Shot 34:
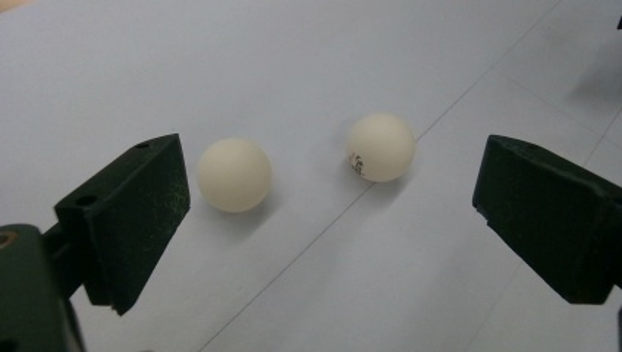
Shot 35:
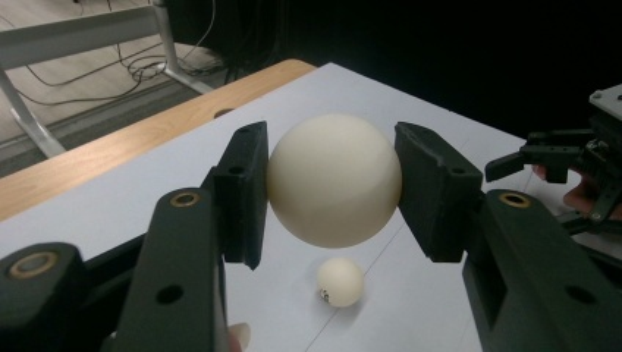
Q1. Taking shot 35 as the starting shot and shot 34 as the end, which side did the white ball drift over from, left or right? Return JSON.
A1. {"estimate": "right"}

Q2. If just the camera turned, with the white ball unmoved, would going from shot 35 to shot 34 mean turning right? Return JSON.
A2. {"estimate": "yes"}

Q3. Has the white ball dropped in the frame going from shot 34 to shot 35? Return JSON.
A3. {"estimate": "yes"}

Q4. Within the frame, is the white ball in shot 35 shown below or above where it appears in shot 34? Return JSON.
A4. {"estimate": "below"}

